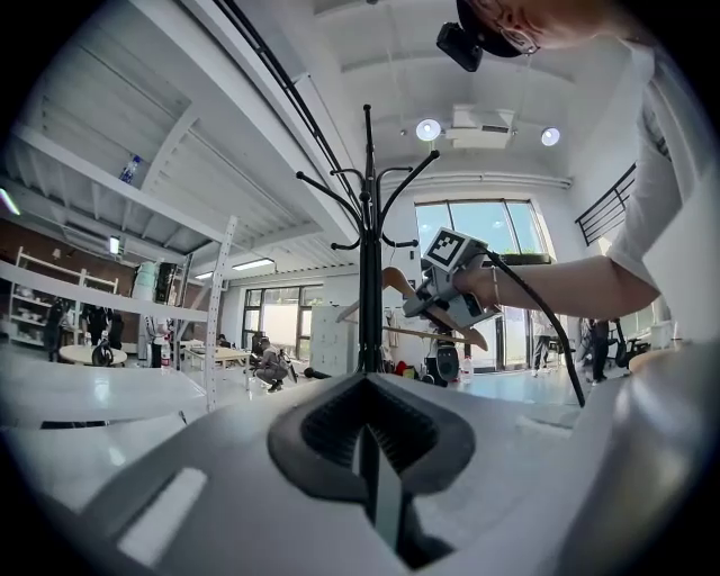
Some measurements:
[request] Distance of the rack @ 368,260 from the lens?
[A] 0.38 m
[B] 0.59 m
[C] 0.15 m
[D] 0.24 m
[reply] [A]
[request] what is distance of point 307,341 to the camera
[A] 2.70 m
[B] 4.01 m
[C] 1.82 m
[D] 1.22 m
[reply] [B]
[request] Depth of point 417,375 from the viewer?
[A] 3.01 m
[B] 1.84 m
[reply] [A]
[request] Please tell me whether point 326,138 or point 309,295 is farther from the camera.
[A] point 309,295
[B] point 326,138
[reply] [A]
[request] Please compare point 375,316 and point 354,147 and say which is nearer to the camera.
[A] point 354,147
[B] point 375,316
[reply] [B]
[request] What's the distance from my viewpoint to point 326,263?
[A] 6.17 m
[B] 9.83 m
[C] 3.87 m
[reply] [C]
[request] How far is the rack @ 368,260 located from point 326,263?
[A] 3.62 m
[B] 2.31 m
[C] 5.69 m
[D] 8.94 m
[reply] [A]
